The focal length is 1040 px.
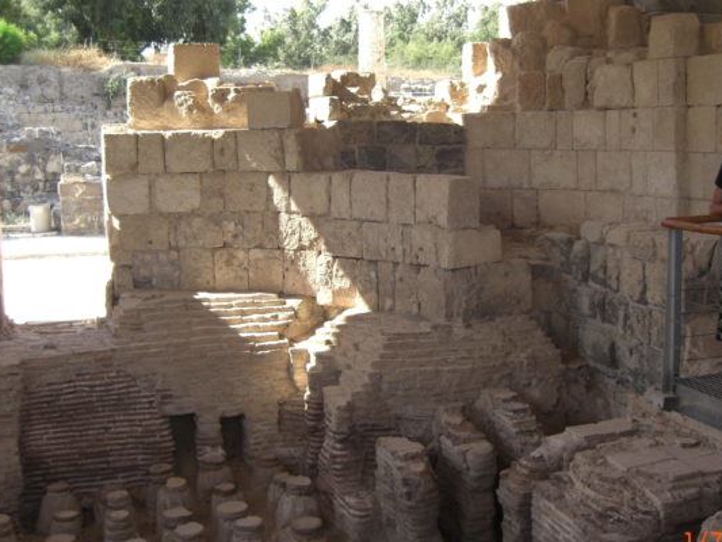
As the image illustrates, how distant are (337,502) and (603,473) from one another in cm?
272

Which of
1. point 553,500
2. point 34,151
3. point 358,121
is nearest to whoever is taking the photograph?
point 553,500

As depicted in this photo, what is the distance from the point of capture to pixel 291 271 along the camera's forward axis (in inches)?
420

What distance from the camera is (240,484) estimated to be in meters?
9.73

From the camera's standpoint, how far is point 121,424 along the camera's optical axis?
9.76 m

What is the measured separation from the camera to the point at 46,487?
372 inches

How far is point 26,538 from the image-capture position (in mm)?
9176

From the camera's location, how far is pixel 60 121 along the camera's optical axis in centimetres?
2583

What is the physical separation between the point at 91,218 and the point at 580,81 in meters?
10.7

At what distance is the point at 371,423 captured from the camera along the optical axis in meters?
9.19

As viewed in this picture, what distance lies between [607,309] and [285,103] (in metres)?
3.80

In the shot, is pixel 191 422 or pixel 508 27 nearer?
pixel 191 422

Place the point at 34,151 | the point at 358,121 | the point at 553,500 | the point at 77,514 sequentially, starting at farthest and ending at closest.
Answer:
the point at 34,151 > the point at 358,121 > the point at 77,514 > the point at 553,500

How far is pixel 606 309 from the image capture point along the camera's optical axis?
364 inches

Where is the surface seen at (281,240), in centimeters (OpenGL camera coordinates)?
(-82, 31, -1066)

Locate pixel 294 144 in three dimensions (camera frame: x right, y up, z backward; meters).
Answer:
(-0.66, 1.27, -10.42)

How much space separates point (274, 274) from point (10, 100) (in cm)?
1695

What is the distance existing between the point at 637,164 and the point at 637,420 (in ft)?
10.4

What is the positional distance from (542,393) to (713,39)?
365 centimetres

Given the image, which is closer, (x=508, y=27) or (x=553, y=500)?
(x=553, y=500)

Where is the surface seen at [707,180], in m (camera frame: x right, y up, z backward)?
(3.14, 0.82, -9.33)

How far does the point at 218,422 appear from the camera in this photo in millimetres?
10002

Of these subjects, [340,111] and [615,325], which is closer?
[615,325]
